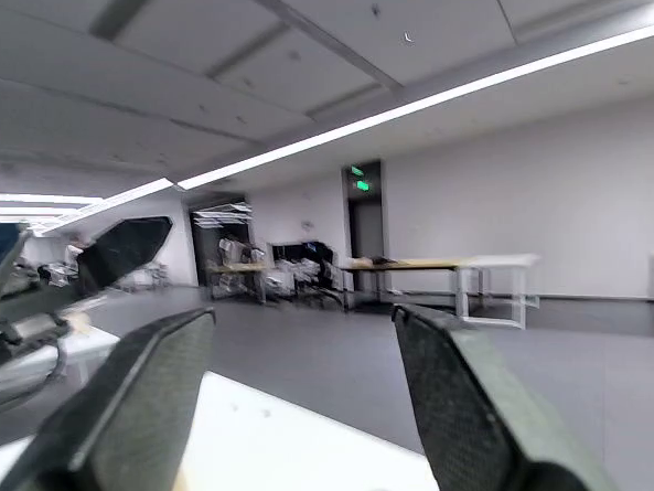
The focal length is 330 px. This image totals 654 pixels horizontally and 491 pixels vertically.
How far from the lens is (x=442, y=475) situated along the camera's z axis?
0.069m

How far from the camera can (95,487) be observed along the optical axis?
4.8cm

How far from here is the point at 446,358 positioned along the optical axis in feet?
0.218

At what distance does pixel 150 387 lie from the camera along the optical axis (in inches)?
2.47

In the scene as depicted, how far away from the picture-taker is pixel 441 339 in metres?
0.069

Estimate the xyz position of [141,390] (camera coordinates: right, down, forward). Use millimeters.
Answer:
(-35, 27, 60)

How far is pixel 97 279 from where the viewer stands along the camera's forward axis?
22.0 centimetres

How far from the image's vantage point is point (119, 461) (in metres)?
0.054

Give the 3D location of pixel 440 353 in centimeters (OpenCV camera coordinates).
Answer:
(2.3, 2.2, 6.8)

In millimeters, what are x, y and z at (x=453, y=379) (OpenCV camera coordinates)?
(24, 26, 63)

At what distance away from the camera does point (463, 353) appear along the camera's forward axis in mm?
64

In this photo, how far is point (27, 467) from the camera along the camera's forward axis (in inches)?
1.79
